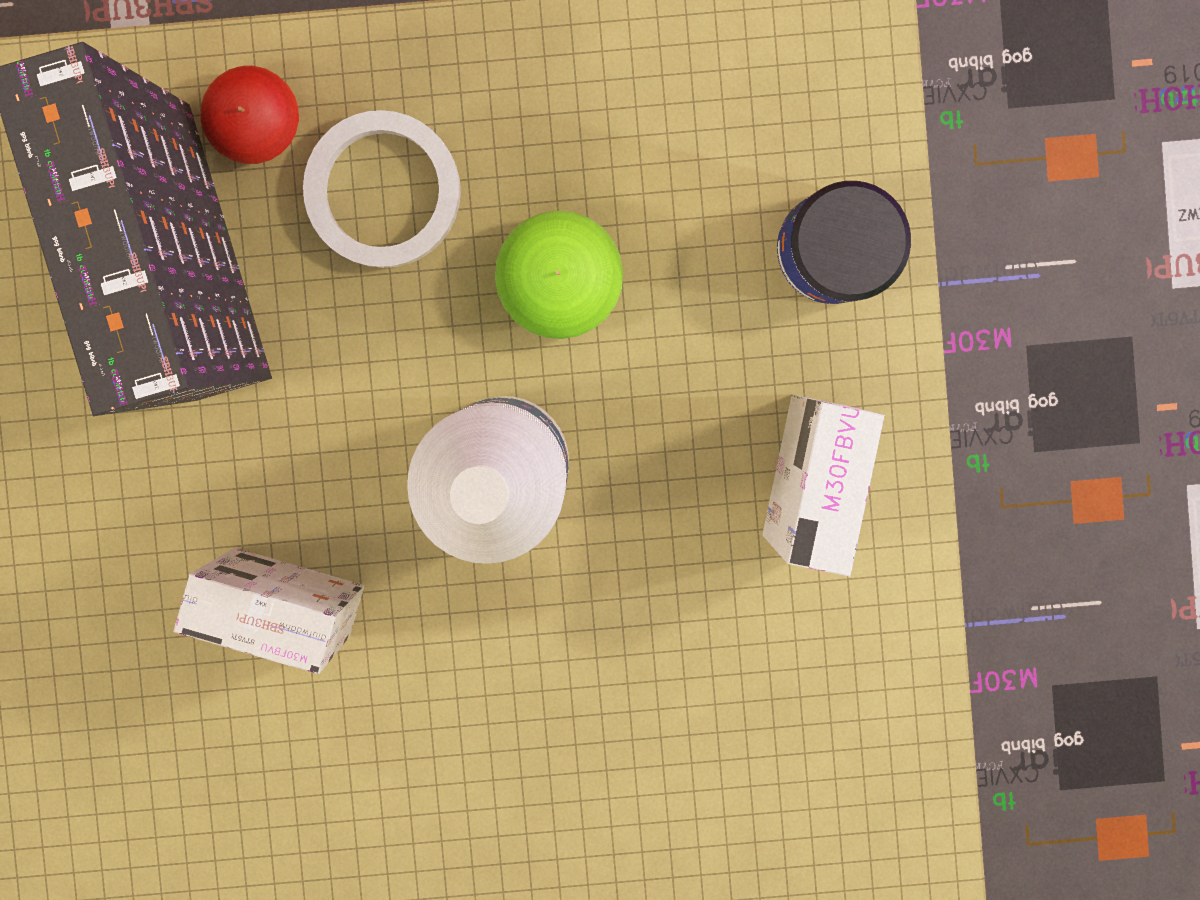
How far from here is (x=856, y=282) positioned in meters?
1.311

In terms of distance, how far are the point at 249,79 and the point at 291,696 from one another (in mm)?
408

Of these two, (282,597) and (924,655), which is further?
(924,655)

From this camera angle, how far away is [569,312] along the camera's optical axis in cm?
135.1

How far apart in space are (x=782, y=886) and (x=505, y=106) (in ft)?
1.819

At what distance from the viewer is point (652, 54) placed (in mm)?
1413

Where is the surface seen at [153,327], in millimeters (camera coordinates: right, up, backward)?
(-235, 64, -1122)

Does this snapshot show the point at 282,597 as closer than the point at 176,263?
No

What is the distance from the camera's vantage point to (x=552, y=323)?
4.454 ft

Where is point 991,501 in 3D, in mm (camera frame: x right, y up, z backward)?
(396, -52, -2160)

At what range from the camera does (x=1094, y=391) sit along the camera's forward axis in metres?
2.154

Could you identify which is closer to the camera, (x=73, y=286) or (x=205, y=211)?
(x=73, y=286)

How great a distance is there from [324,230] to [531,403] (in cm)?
17.6

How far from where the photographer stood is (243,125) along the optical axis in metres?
1.357

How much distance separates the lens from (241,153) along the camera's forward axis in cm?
136.9

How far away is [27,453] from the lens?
4.673 ft

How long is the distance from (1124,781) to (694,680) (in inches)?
35.28
